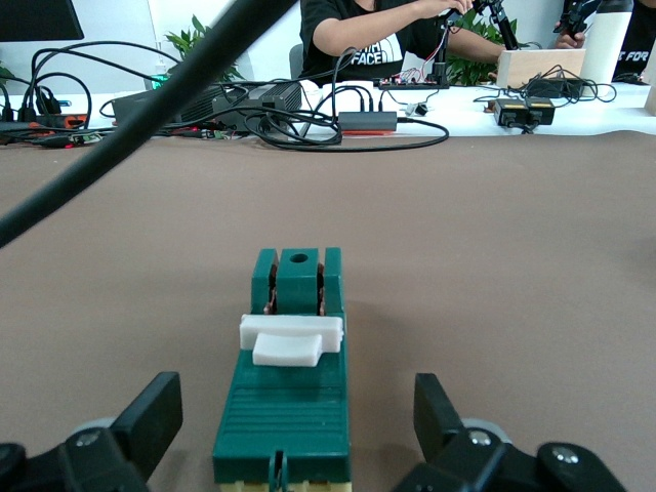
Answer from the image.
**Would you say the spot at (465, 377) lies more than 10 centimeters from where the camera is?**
yes

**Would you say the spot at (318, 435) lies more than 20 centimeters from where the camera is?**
no

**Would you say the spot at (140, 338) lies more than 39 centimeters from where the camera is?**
no

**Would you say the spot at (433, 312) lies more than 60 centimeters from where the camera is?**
no

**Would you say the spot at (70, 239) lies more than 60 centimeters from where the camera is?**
no

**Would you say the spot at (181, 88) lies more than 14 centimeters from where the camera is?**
no

